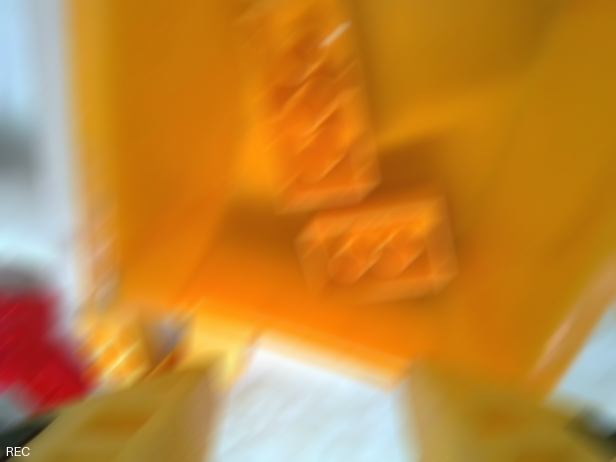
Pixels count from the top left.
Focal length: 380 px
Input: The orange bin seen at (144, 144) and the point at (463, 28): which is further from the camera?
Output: The point at (463, 28).
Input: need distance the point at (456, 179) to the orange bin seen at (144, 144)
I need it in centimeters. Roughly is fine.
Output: 11 centimeters.
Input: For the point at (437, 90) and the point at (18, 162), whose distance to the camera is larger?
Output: The point at (18, 162).
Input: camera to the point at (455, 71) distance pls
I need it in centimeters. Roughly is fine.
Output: 13 centimeters.
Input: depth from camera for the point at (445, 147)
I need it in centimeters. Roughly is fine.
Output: 14 centimeters.
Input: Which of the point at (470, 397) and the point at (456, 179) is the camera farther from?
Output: The point at (456, 179).
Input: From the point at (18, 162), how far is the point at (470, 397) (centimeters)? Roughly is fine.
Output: 22 centimeters.
